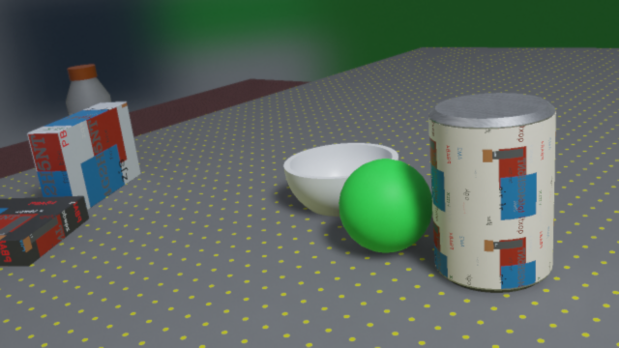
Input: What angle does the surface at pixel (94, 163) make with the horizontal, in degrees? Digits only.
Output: 90
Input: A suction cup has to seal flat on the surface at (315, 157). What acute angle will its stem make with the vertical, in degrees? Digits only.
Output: 84
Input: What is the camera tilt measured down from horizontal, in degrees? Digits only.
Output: 18
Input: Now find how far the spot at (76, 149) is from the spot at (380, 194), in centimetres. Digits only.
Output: 31.8
